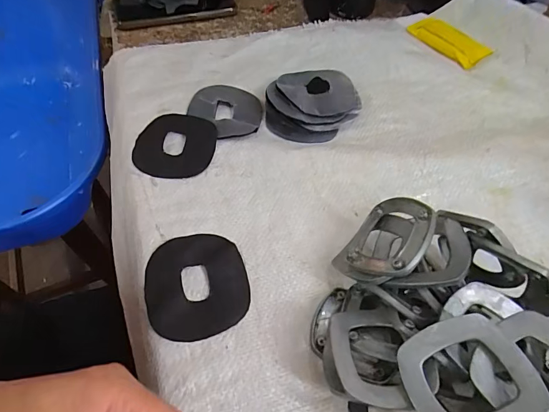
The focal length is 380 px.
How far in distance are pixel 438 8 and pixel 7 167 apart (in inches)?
30.19

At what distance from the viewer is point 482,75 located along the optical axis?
471 millimetres

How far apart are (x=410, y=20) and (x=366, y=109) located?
0.690 ft

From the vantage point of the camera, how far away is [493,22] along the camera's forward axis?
19.94 inches

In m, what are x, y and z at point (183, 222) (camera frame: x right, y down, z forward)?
(-0.077, 0.014, 0.311)

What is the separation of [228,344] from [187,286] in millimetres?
53

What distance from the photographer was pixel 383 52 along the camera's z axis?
0.473 metres

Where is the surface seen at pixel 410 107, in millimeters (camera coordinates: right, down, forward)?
(151, -110, 425)

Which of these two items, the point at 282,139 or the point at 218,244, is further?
the point at 282,139

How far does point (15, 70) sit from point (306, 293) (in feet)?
2.761

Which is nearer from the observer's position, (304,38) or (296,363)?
(296,363)

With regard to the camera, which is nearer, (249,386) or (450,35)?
(249,386)

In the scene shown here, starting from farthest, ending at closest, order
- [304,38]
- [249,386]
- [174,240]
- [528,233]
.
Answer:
1. [304,38]
2. [528,233]
3. [174,240]
4. [249,386]

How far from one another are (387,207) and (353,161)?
8.7cm

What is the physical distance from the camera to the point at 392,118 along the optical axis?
1.357 ft

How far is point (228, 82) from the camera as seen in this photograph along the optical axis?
0.425 meters

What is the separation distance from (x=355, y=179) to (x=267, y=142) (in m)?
0.093

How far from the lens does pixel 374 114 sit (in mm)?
415

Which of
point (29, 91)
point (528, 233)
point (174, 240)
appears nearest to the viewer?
point (174, 240)

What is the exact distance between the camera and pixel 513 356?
210 mm

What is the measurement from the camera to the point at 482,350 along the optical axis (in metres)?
0.219

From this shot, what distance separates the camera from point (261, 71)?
442 mm

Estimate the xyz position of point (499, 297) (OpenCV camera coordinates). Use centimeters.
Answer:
(13.9, 5.6, 24.7)
